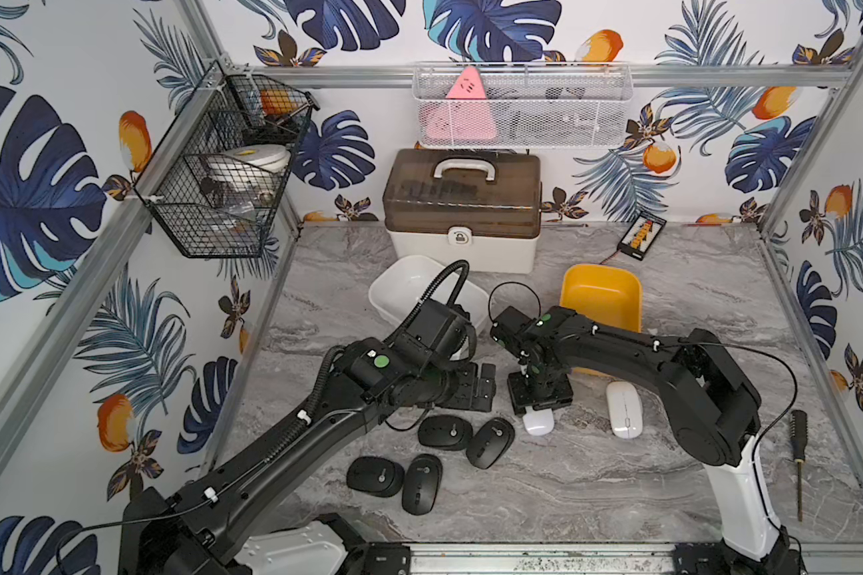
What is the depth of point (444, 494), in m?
0.840
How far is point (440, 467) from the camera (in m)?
0.853
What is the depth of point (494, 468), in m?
0.860
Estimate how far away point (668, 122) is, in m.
1.049
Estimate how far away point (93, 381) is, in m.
0.664
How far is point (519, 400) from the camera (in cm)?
83.1
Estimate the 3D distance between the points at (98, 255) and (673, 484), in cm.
93.0
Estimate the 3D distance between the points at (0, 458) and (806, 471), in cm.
110.0
